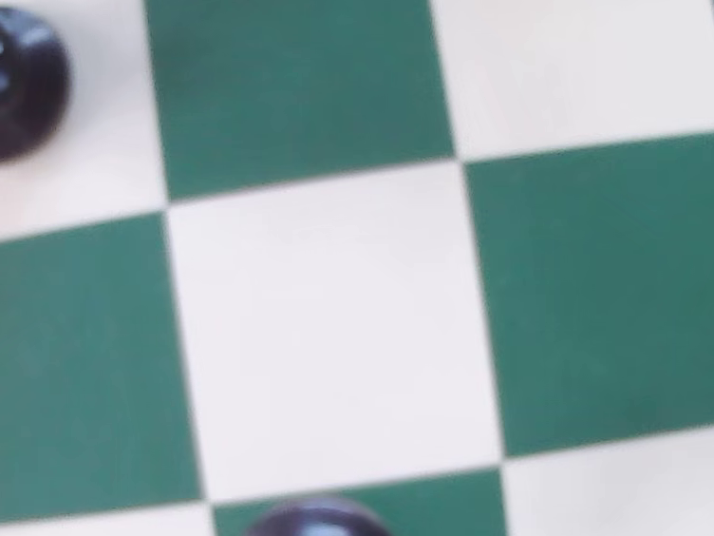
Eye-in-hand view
Query: What distance separates the spot at (x=14, y=273) from the camera?
1: 88 millimetres
2: 239 millimetres
3: 145 millimetres
4: 53 millimetres
Result: 3
Query: What distance separates the spot at (x=593, y=517) from the camera?
1: 572 millimetres
2: 283 millimetres
3: 69 millimetres
4: 140 millimetres
Result: 4
Query: What distance separates the spot at (x=469, y=503) from the camera?
1: 73 millimetres
2: 38 millimetres
3: 141 millimetres
Result: 3
Query: What distance separates the spot at (x=21, y=334) from the camera?
1: 71 millimetres
2: 293 millimetres
3: 593 millimetres
4: 145 millimetres
Result: 4
